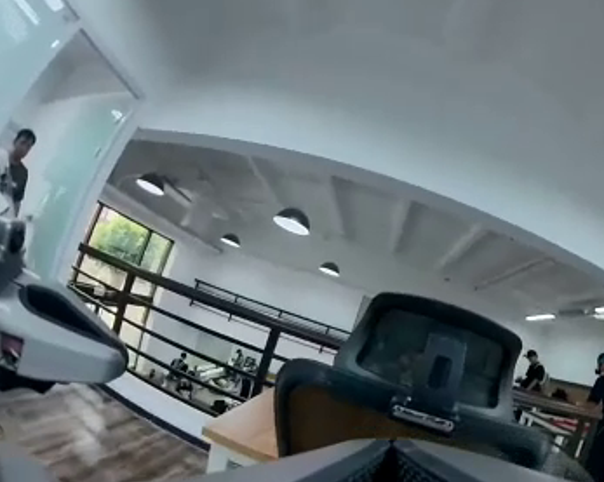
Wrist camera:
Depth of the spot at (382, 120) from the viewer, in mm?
Estimated at 1997 mm.

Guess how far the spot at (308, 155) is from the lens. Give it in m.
Its depth is about 2.012 m.

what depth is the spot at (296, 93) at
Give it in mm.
The spot at (296, 93) sits about 2282 mm away.

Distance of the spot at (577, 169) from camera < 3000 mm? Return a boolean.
true

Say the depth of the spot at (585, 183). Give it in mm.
The spot at (585, 183) sits about 1423 mm away.

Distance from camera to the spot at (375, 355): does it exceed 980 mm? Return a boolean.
false

